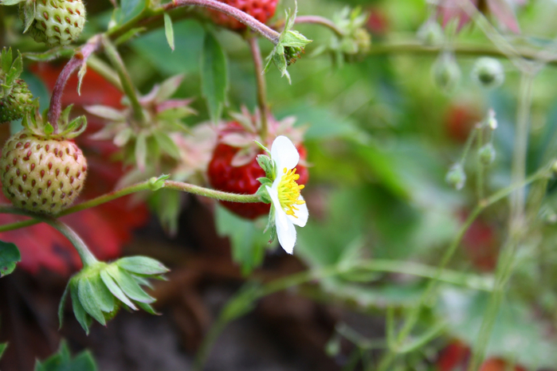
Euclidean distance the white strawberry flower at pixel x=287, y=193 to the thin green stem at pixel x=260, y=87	2.0 centimetres
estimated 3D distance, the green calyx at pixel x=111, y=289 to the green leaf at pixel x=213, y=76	3.8 centimetres
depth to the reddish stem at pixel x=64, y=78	9.1 centimetres
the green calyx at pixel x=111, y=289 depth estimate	8.9 centimetres
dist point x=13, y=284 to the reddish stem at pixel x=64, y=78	6.0 centimetres
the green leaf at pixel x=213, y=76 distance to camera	11.1 centimetres
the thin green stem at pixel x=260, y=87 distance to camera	10.5 centimetres
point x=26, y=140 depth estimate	8.9 centimetres
